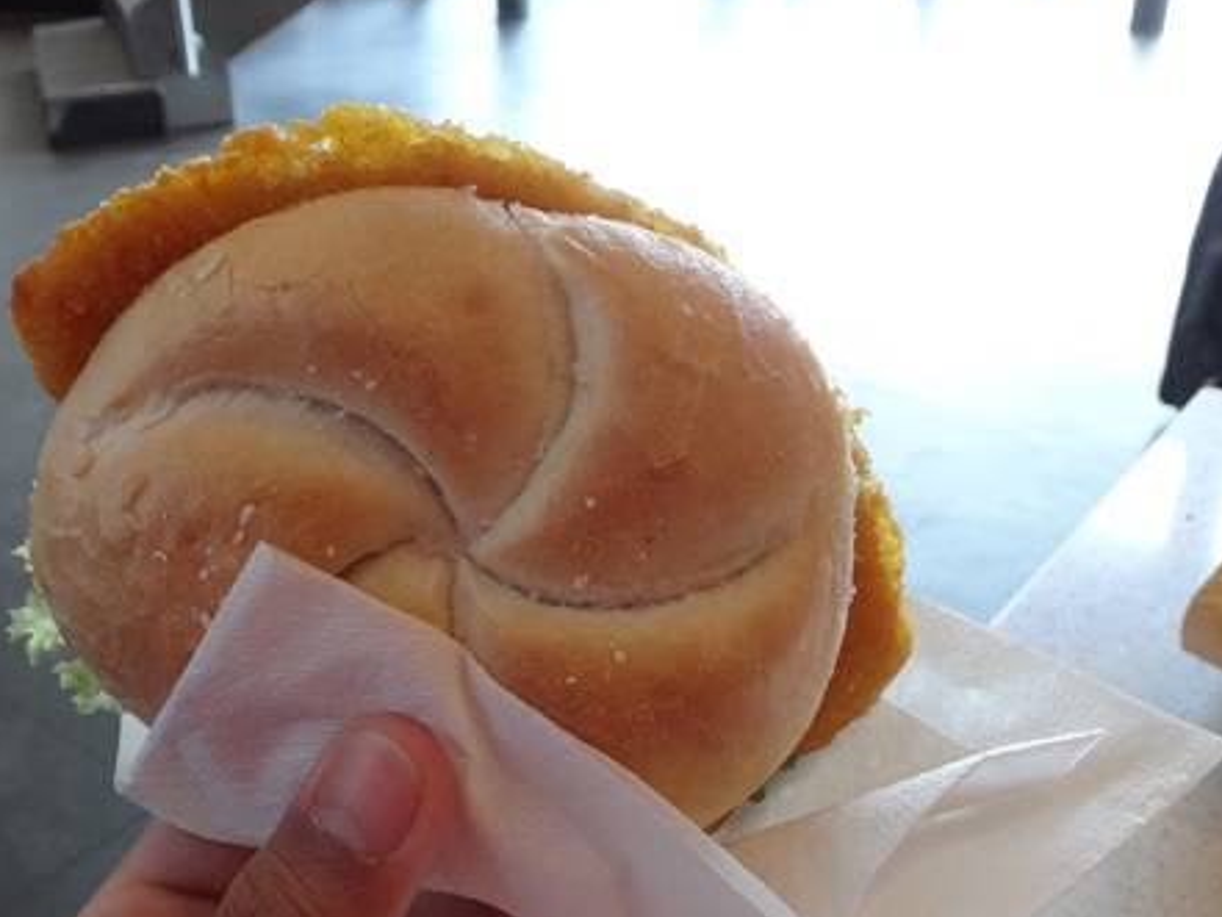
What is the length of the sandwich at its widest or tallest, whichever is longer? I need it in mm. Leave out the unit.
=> 127
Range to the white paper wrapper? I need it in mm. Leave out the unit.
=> 288
